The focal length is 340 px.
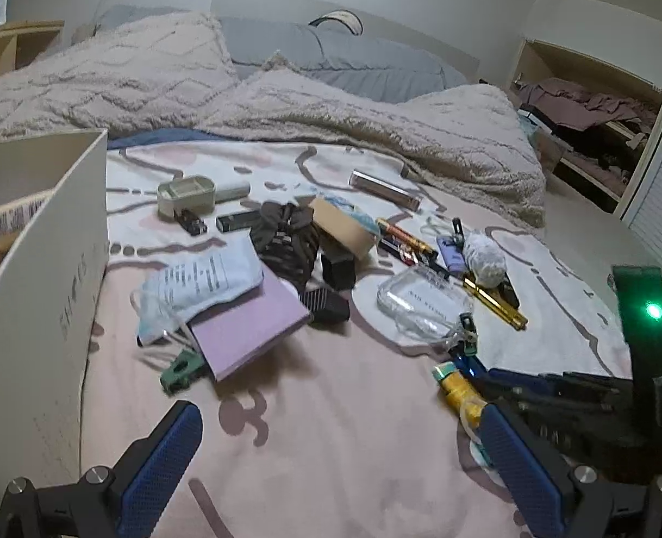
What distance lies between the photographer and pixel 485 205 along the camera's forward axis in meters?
0.53

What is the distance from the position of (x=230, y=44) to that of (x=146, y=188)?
1.901 feet

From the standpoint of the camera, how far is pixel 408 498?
0.462ft

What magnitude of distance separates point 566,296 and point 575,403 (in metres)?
0.28

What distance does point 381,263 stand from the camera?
0.32 metres

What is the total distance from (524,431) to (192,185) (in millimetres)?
346

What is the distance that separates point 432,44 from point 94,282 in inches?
58.04

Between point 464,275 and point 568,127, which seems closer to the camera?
point 464,275

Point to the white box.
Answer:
(37, 316)

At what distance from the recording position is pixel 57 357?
4.46 inches

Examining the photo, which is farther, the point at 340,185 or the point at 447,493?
the point at 340,185

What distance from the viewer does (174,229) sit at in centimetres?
29.7

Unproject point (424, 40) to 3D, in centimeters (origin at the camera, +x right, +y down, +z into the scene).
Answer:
(37.4, -96.8, 111.9)

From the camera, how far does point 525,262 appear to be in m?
0.40

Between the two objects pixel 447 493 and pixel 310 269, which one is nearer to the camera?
pixel 447 493

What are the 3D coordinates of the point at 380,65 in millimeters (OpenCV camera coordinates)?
(137, -597, 836)

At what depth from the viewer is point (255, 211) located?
0.34 m

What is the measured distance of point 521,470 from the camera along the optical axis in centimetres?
6.8
